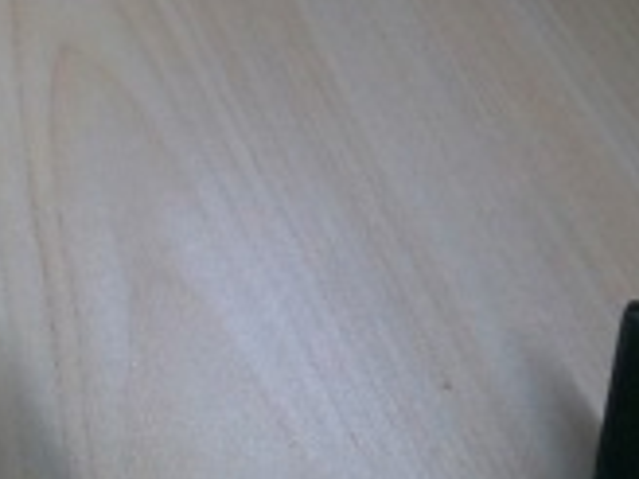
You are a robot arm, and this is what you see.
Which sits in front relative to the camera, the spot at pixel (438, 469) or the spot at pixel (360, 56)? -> The spot at pixel (438, 469).
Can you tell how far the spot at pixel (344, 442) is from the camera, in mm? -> Approximately 104 mm.
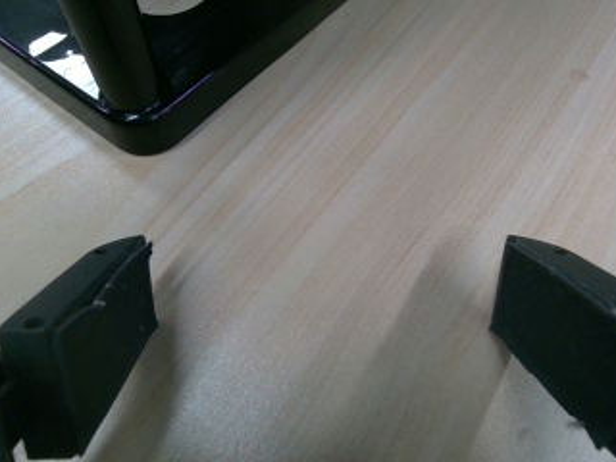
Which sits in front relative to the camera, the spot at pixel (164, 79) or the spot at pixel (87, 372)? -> The spot at pixel (87, 372).
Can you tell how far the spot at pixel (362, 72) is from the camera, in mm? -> Approximately 143 mm.
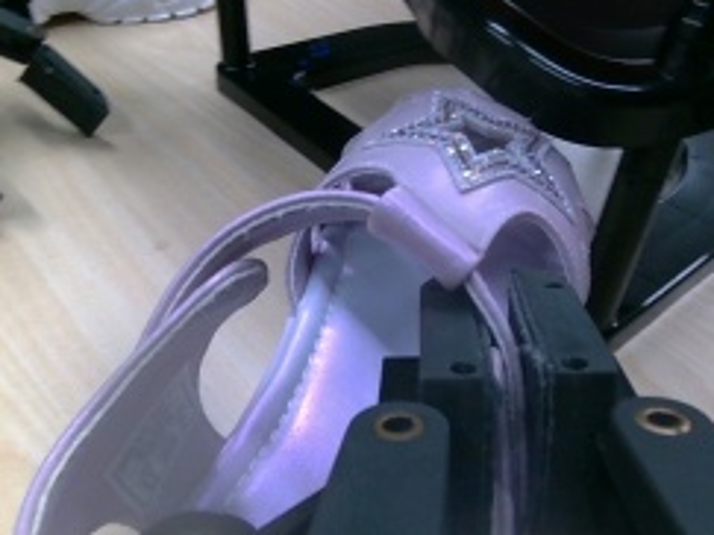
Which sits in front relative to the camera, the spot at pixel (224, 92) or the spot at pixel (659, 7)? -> The spot at pixel (659, 7).
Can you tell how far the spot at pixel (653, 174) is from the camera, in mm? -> Approximately 179 mm.
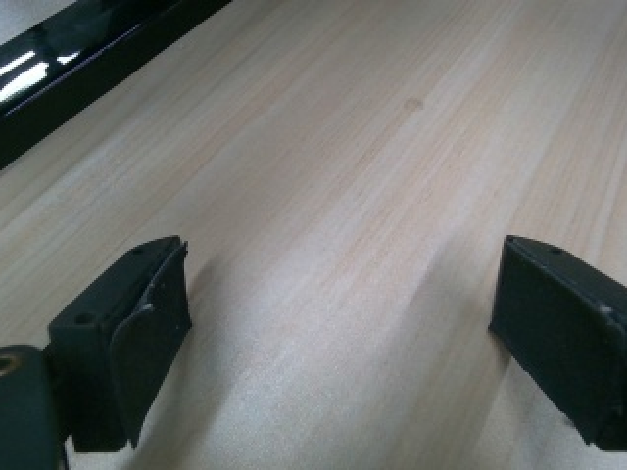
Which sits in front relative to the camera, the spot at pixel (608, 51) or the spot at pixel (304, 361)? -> The spot at pixel (304, 361).
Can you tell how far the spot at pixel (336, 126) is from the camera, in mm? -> Approximately 135 mm.
